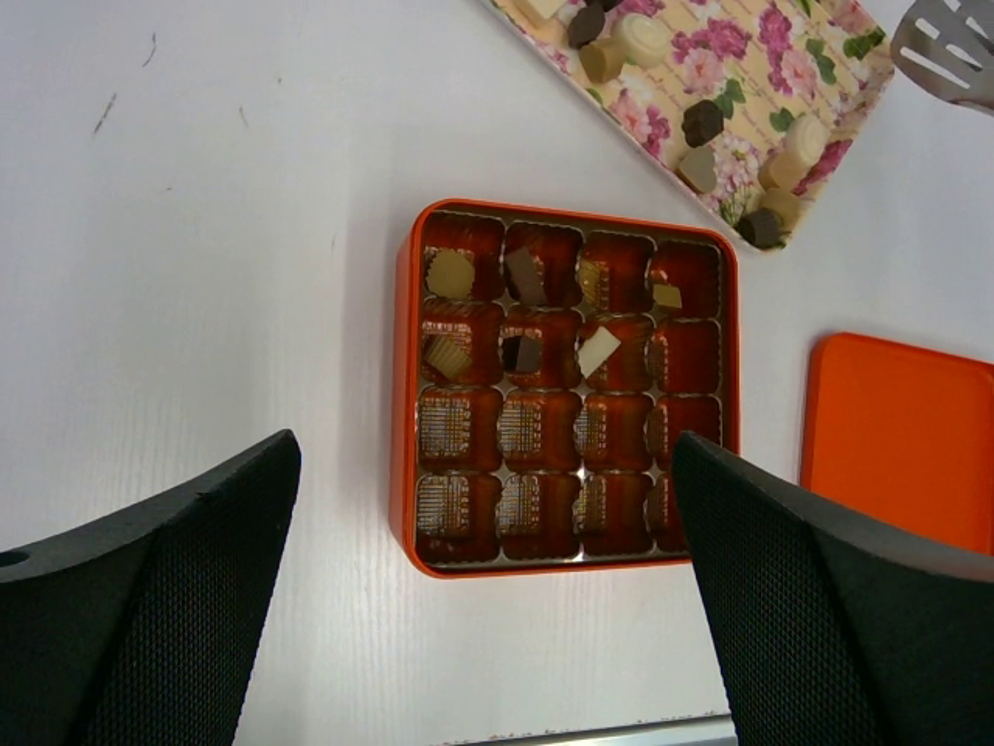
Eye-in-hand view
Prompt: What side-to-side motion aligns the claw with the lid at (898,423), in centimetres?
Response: Roughly 29.3 cm to the right.

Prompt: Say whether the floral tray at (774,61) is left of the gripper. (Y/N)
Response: N.

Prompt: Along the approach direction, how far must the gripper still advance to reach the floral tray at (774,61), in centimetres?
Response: Approx. 35.5 cm.

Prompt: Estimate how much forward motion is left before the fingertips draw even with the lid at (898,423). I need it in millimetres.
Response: It's 168 mm.

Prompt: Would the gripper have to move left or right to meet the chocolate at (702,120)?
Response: Pretty sure it's right.

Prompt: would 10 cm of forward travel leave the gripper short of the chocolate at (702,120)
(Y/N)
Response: Y.

